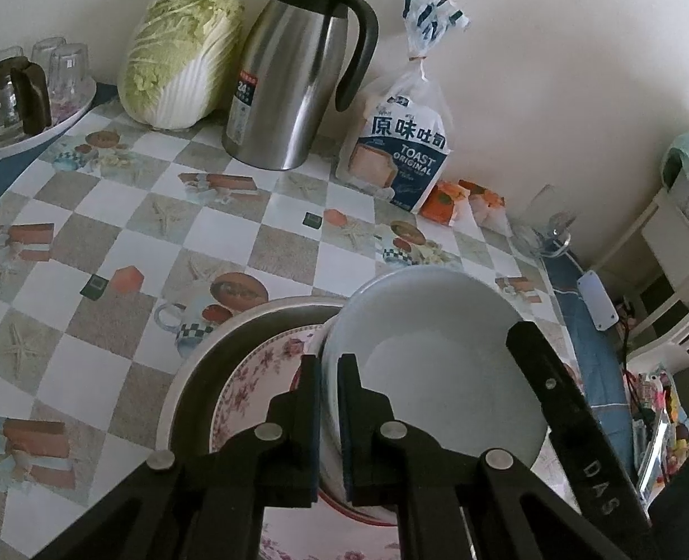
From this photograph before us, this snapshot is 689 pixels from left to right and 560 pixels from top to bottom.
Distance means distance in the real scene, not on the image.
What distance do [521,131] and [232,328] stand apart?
0.547 m

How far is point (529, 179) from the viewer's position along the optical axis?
557 mm

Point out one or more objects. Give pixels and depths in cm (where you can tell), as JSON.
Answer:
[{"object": "counter", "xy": [113, 250], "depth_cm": 26.8}, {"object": "floral plate", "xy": [258, 385], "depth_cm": 21.1}, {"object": "tall steel thermos jug", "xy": [297, 71], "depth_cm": 34.1}, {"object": "glass mug", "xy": [546, 222]}, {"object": "white bowl", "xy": [437, 340], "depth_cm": 16.0}, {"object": "wide steel basin", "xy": [197, 385], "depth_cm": 17.8}]

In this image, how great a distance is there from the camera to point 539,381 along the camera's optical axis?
13.3cm

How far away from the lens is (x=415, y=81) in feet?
1.246

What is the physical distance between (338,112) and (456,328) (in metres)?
0.447

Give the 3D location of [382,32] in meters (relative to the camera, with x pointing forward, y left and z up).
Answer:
(0.394, -0.060, 0.352)

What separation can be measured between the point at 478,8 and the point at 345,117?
280 millimetres

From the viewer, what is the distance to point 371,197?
1.543 feet

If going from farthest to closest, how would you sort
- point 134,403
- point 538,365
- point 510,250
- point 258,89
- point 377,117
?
point 510,250
point 377,117
point 258,89
point 134,403
point 538,365

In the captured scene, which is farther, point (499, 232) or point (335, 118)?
point (499, 232)

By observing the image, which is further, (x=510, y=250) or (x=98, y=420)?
(x=510, y=250)

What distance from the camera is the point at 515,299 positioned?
0.463 meters

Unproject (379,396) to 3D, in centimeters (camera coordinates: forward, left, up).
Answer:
(9.8, -1.1, -3.5)

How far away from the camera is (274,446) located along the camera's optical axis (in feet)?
0.243

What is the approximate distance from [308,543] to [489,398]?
135 mm

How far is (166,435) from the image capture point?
0.150 metres

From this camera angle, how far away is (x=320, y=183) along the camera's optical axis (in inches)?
17.59
